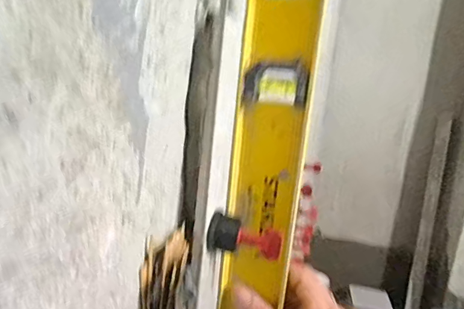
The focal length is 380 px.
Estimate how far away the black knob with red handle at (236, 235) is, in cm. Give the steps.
Edges: (207, 230), (281, 241)
True span ≈ 5.4 cm
Span in the image = √((281 − 207)² + (241 − 230)²) = 75 px
Distance from the camera = focal length × true span / span in the image = 380 × 5.4 / 75 = 27.4 cm
